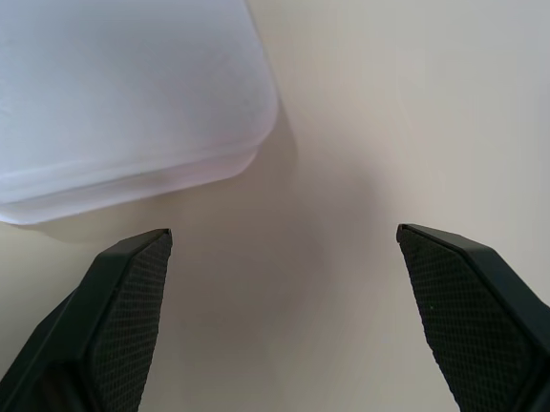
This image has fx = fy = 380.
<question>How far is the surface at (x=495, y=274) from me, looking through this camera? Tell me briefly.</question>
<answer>Somewhere near 7.0 centimeters.</answer>
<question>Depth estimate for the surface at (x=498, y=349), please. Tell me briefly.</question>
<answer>It's about 6.4 centimeters away.</answer>
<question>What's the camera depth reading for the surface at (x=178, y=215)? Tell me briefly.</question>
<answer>Close to 11.0 centimeters.</answer>
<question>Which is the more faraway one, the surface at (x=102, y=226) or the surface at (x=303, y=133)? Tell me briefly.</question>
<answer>The surface at (x=303, y=133).</answer>
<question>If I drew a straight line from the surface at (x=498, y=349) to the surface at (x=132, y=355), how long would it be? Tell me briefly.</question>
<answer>That's roughly 6.4 centimeters.</answer>
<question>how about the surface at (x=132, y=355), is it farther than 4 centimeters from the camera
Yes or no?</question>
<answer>Yes.</answer>
